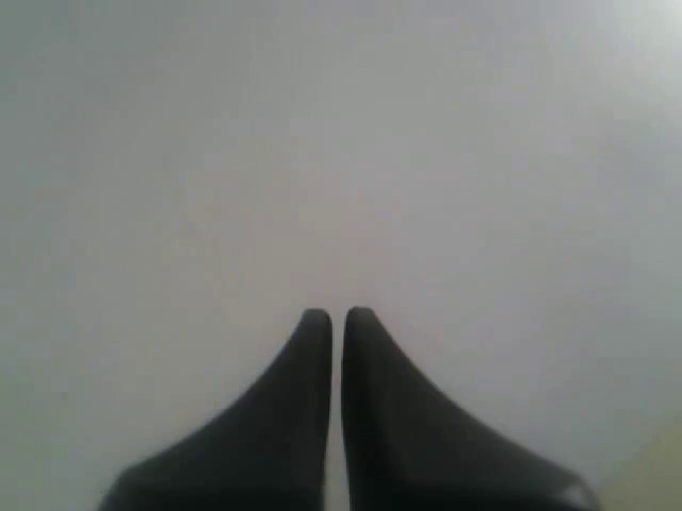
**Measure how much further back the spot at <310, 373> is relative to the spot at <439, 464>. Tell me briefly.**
Close to 2.9 centimeters.

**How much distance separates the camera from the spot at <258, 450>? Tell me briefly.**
I'd say 6.1 centimeters.

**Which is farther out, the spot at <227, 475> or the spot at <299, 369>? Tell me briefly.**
That's the spot at <299, 369>.

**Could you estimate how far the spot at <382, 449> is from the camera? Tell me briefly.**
Estimated at 6.5 centimeters.

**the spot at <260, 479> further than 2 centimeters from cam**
Yes.

